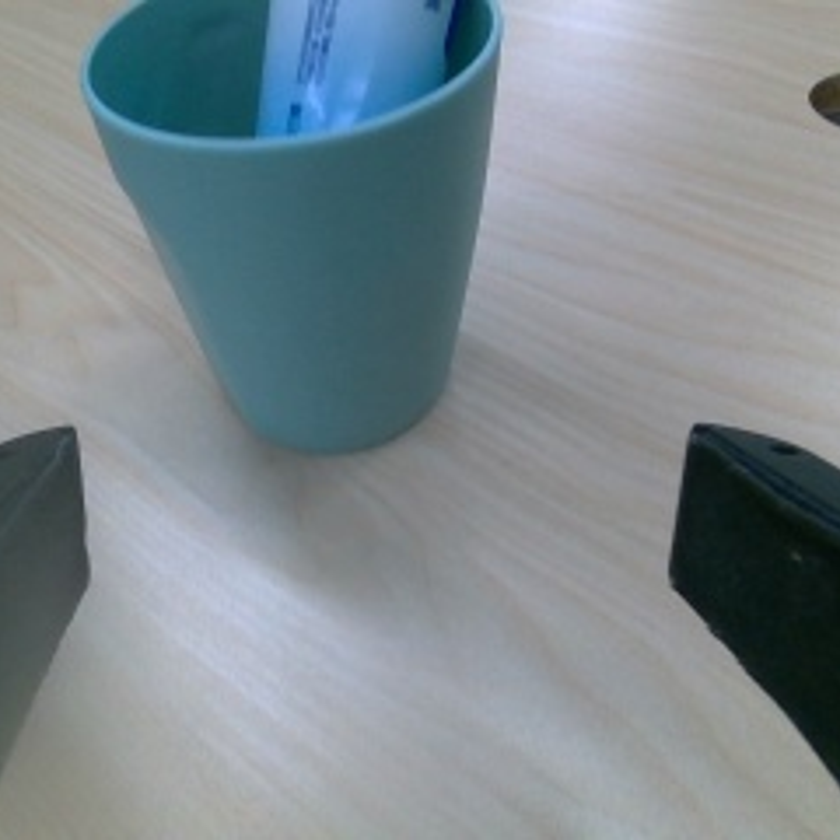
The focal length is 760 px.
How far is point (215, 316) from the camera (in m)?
0.17
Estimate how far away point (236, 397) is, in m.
0.21
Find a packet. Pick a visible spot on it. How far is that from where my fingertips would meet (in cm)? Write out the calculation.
Where the fingertips would meet: at (370, 463), depth ≈ 11.2 cm
Packet: at (358, 54), depth ≈ 15.2 cm
Ahead = object depth − fingertip depth = 15.2 − 11.2 = 4.0 cm
Right of the fingertips ≈ 0.1 cm
Down from the fingertips ≈ -8.0 cm
Total distance = √(ahead² + right² + down²) = √(4.0² + 0.1² + (-8.0)²) = 8.9 cm
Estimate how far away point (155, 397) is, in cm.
23.3
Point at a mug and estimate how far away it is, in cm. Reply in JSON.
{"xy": [316, 229], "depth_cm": 14.3}
